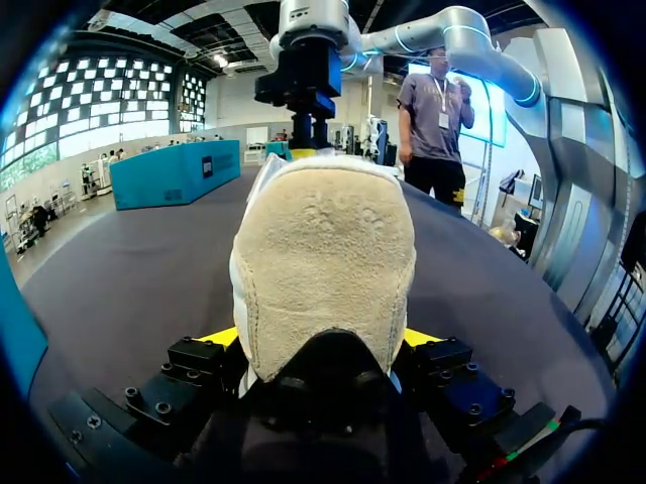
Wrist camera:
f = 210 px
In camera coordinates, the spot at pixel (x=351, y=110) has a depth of 5025 mm.
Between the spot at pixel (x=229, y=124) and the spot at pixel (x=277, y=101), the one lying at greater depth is the spot at pixel (x=229, y=124).
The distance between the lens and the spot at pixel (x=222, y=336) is 90 mm.
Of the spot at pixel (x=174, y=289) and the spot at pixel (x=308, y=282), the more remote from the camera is the spot at pixel (x=174, y=289).
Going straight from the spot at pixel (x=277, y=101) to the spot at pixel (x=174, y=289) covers 251 mm.
